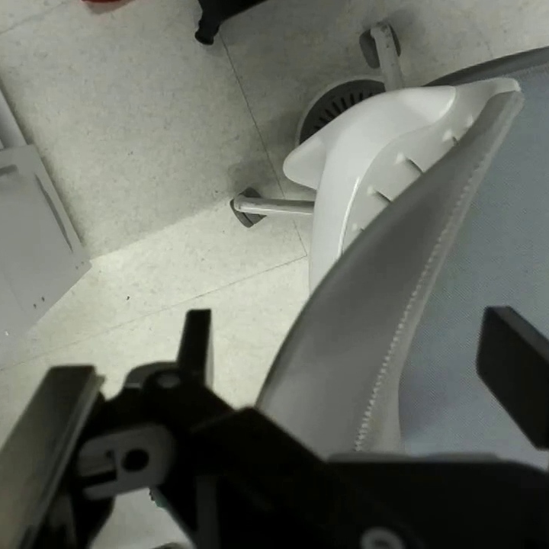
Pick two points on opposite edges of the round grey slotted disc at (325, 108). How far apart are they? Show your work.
Physical size ~ 15.6 cm
Edges: (300, 125), (373, 79)
Apparent size = sqrt((373 - 300)**2 + (125 - 79)**2) = 86 px
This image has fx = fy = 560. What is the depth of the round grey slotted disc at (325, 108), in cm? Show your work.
Distance from the camera = focal length * physical size / apparent size = 560 * 15.6 / 86 = 101.6 cm
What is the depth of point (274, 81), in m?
1.043
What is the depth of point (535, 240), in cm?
55.7
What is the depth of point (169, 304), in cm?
118.1
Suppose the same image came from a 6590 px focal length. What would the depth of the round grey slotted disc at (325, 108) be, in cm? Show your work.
Distance from the camera = focal length * physical size / apparent size = 6590 * 15.6 / 86 = 1195.4 cm
